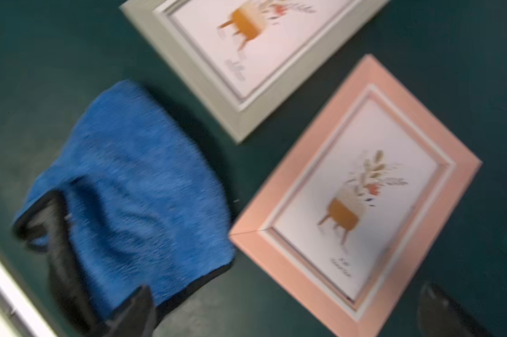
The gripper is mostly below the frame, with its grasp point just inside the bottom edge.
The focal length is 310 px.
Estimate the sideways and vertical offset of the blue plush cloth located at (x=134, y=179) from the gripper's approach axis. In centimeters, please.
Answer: left 10.3 cm / down 2.7 cm
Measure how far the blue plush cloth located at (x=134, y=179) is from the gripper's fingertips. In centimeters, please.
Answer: 16.1 cm
